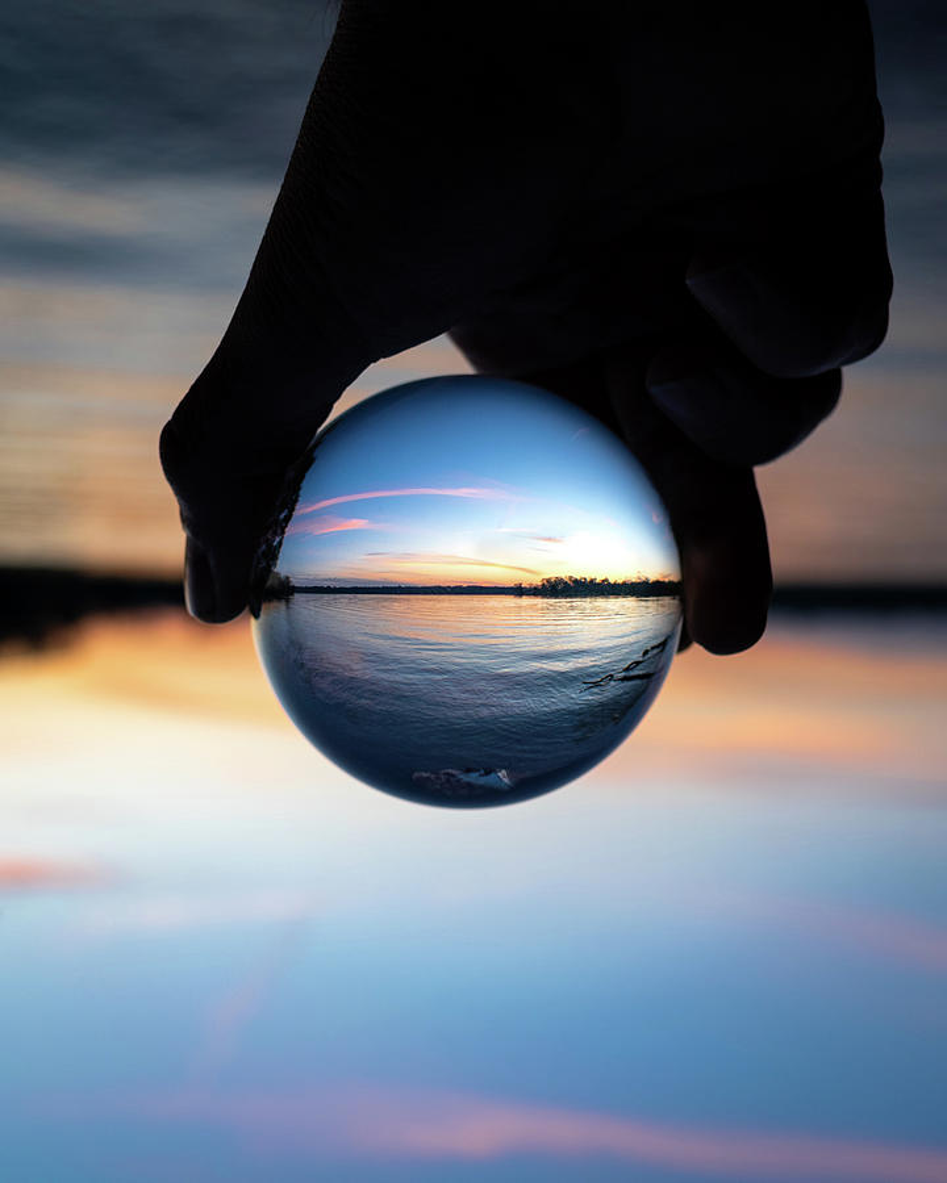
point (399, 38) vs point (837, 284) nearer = point (399, 38)
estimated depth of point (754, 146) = 295 mm
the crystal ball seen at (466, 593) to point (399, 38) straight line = 95 mm
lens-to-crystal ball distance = 272 mm
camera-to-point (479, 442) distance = 280 mm
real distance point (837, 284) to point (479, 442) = 85 mm
